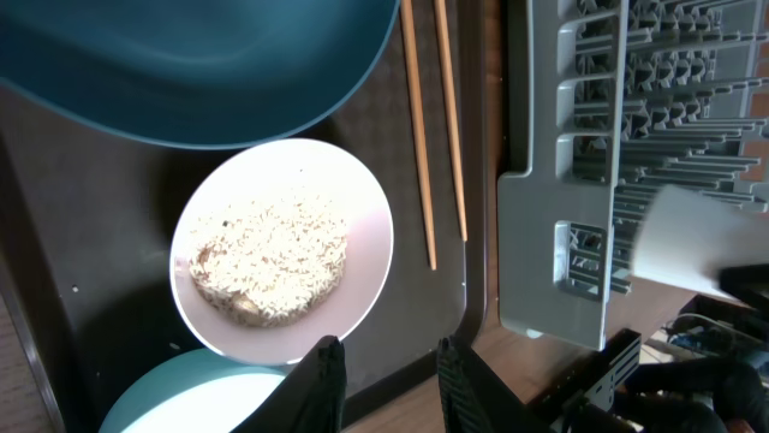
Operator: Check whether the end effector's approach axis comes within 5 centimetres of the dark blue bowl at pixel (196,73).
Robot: No.
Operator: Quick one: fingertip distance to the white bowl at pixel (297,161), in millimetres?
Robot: 139 millimetres.
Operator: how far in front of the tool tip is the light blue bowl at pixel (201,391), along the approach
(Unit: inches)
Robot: 2 inches.
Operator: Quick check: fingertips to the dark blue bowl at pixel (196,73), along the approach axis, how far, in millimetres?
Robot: 140 millimetres.
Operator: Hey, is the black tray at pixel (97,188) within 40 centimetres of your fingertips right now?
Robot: Yes.
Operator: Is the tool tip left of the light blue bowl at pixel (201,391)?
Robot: No.
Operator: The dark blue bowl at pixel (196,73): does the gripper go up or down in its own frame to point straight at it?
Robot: Up.
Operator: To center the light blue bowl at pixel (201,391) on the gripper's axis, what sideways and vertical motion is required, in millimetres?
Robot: Left: 81 millimetres / down: 71 millimetres.
